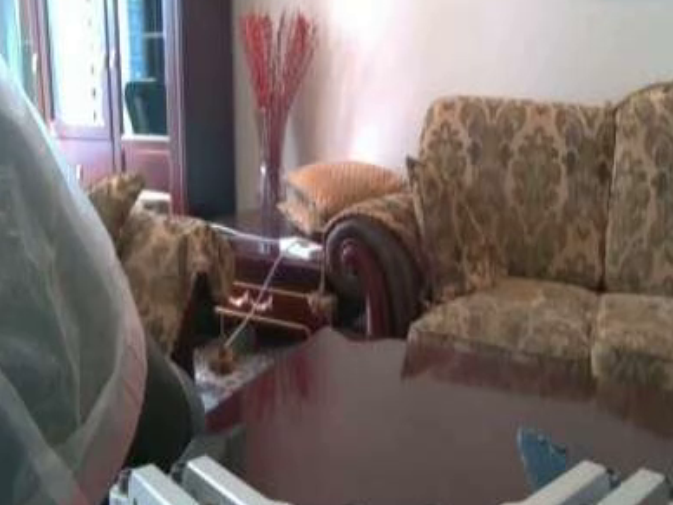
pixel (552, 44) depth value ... 2371 mm.
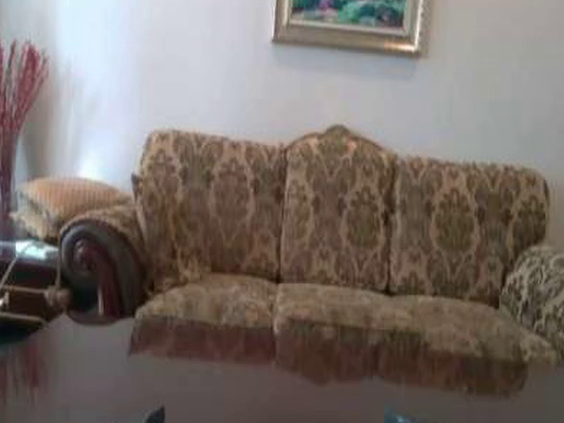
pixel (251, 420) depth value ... 907 mm.
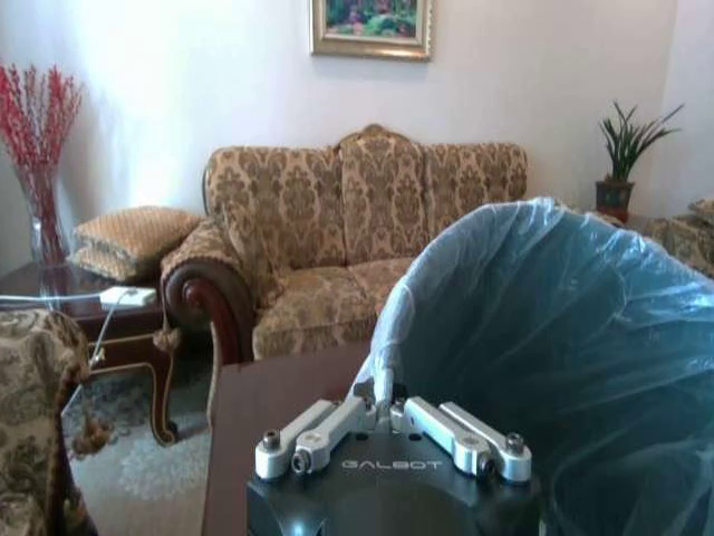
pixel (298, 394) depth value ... 988 mm.
